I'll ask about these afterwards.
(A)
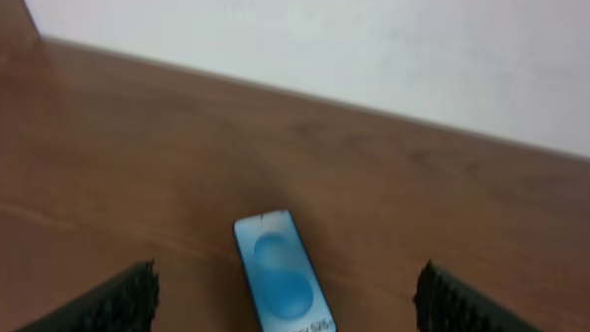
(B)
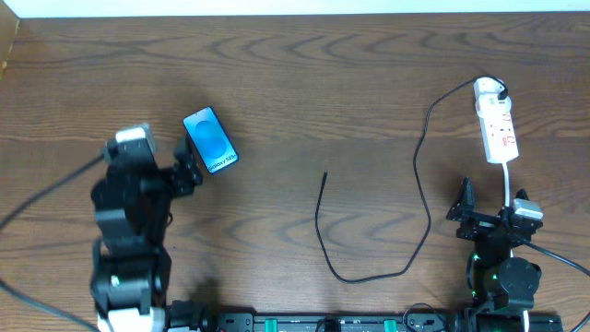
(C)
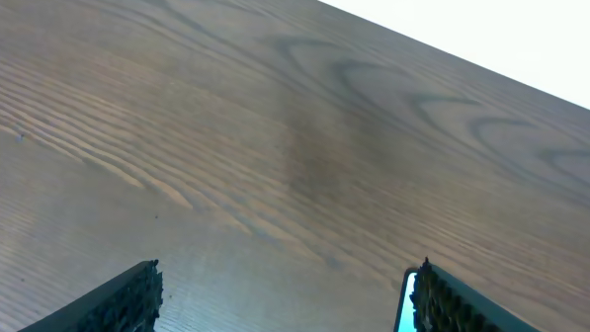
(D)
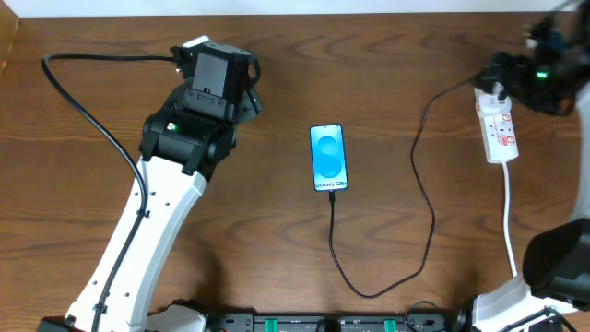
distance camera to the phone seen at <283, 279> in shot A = 353 mm.
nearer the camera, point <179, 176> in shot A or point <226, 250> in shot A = Point <226, 250> in shot A.
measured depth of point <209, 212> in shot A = 406 mm.
